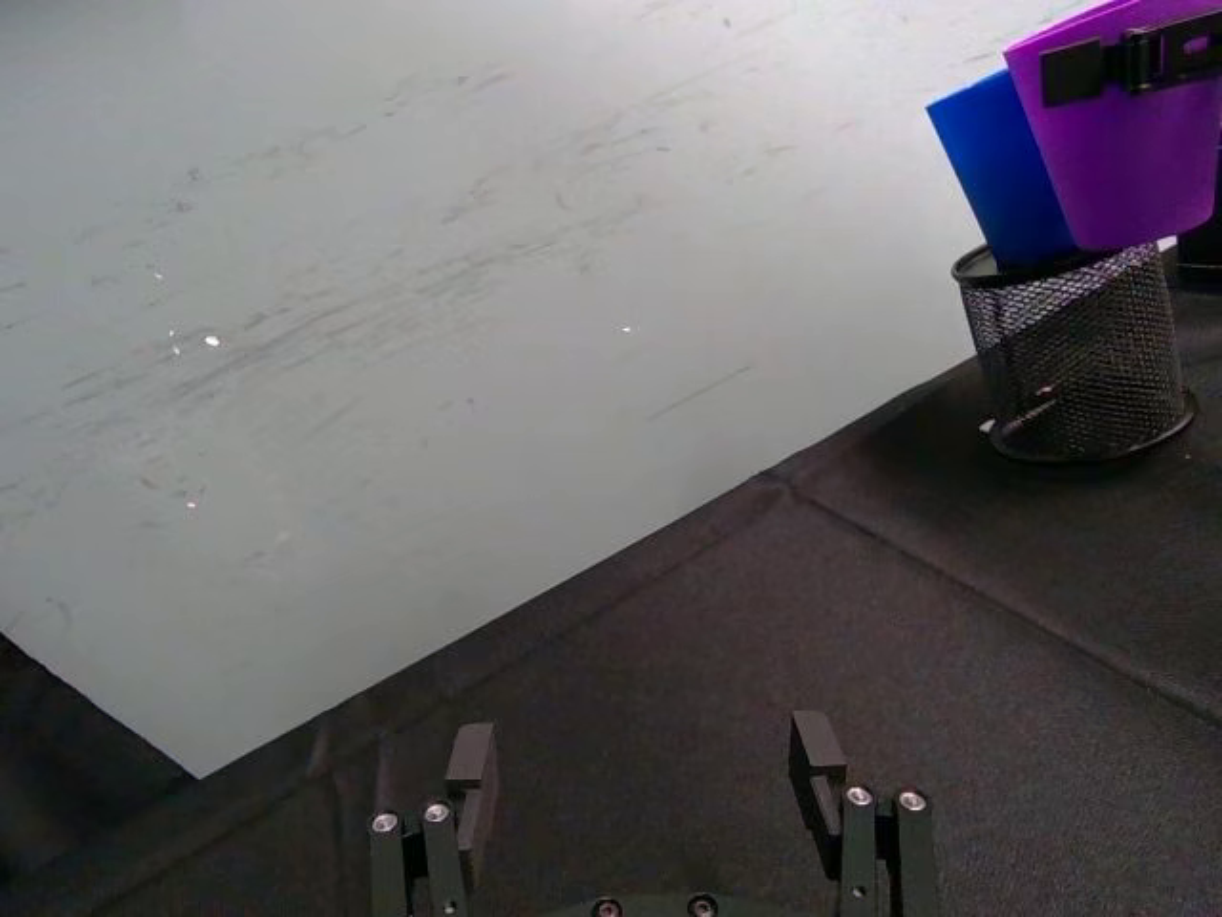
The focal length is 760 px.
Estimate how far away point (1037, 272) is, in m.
0.328
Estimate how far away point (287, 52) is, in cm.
55.6
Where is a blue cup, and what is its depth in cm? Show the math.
Position in the image: (993, 161)
Edge pixels: (966, 87), (1033, 262)
Apparent size = √((1033 - 966)² + (262 - 87)²) = 187 px
Actual size ≈ 8.2 cm
Distance = focal length · actual size / apparent size = 760 · 8.2 / 187 = 33.3 cm
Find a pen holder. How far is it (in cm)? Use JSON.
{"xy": [1070, 352], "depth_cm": 32.9}
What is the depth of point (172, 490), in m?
0.627
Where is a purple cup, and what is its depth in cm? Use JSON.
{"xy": [1127, 144], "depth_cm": 28.2}
